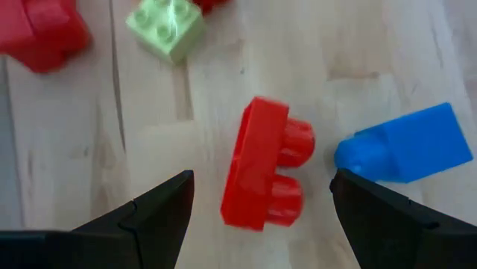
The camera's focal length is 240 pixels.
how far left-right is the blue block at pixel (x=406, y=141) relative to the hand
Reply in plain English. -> For the blue block at pixel (x=406, y=141): 7.2 centimeters to the right.
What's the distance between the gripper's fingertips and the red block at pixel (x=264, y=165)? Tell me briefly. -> Close to 0.8 centimeters.
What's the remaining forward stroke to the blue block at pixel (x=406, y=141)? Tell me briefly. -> 1.4 centimeters or so.
